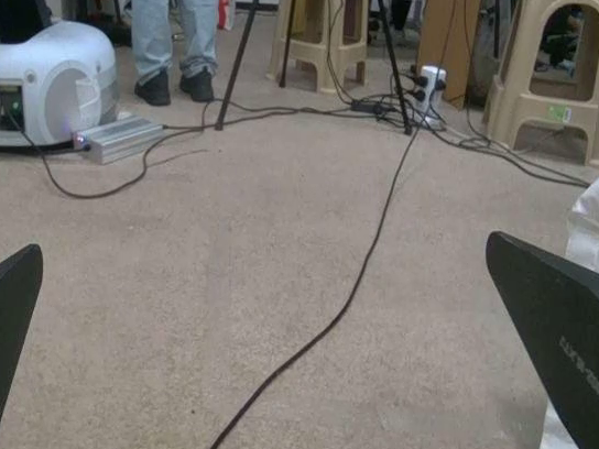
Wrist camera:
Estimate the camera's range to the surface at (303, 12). That's 2.402 m.
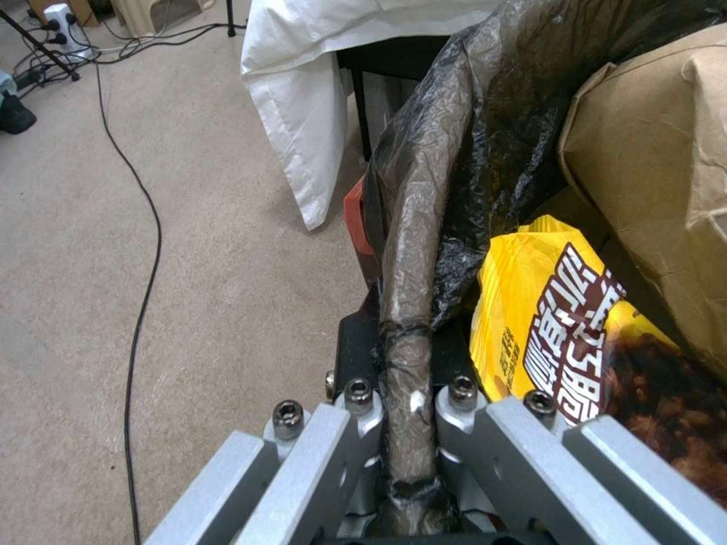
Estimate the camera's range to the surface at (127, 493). That's 0.553 m.
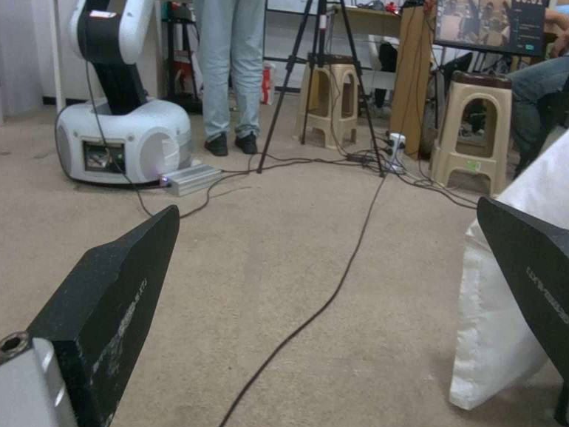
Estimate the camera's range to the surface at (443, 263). That's 1.191 m.
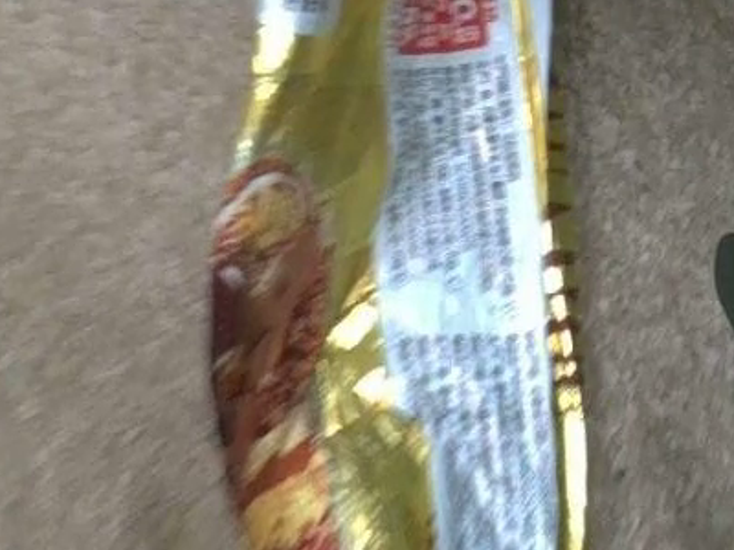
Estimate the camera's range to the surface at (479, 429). That's 0.175 m.
